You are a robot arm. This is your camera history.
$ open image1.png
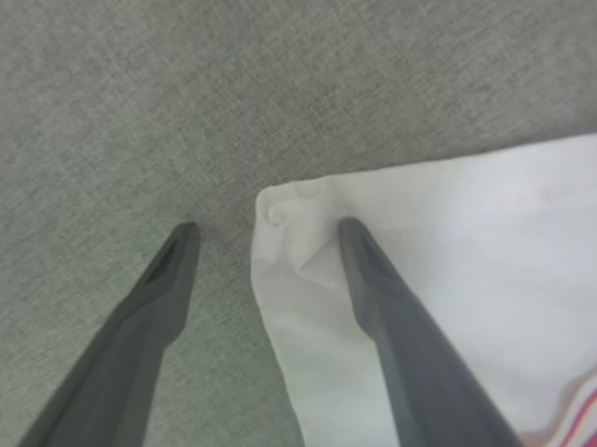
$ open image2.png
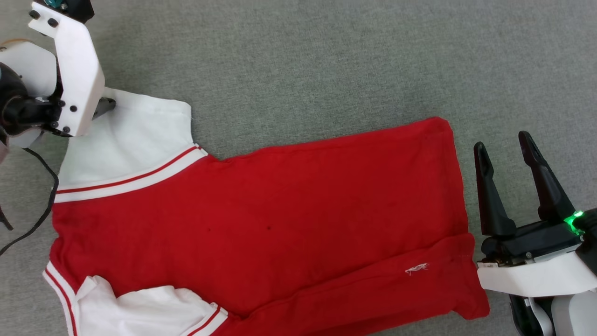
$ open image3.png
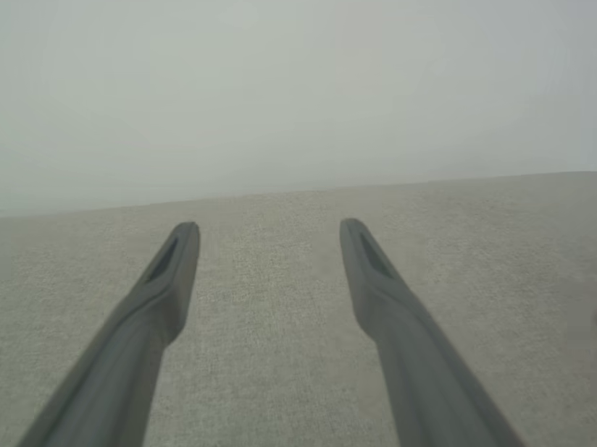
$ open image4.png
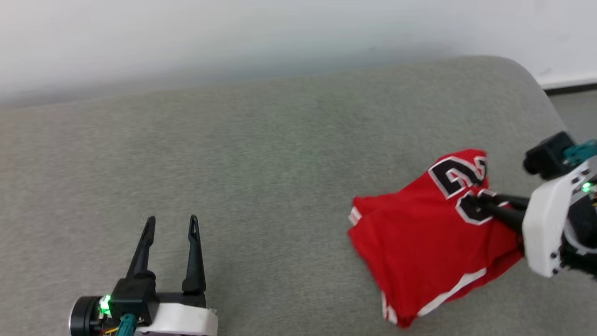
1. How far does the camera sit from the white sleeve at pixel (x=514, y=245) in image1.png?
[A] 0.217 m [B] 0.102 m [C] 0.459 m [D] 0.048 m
B
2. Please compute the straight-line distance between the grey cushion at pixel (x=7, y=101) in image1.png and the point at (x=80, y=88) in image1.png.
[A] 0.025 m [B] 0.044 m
A
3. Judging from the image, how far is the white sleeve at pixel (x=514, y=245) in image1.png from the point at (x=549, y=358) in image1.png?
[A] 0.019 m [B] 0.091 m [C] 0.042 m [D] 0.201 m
C
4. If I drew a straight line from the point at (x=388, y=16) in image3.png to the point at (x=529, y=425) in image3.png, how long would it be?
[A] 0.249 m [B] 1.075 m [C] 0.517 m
C
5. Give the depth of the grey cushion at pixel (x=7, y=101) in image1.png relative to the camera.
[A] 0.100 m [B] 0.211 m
A
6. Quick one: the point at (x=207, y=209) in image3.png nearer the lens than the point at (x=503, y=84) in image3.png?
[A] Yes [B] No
A
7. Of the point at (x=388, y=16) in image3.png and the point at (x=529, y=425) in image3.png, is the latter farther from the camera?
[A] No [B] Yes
A
